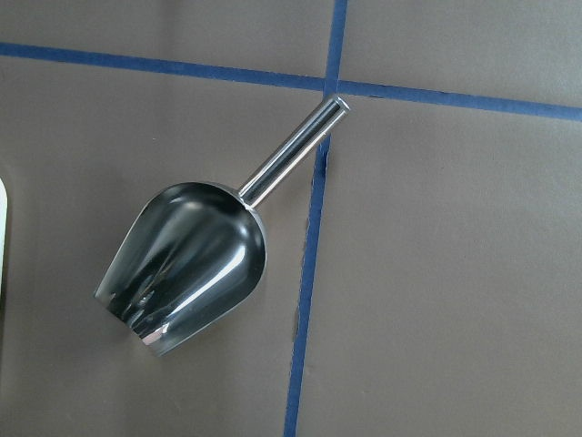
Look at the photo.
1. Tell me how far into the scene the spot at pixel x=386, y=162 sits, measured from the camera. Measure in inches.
About 13.2 inches
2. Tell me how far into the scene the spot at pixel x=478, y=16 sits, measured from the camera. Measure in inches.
About 12.9 inches
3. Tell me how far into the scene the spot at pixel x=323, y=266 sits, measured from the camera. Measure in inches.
About 13.4 inches
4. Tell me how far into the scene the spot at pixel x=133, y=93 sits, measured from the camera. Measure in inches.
About 13.0 inches
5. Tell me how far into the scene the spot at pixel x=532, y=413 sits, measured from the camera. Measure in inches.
About 13.8 inches
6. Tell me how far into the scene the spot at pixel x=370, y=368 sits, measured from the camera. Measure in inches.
About 13.7 inches
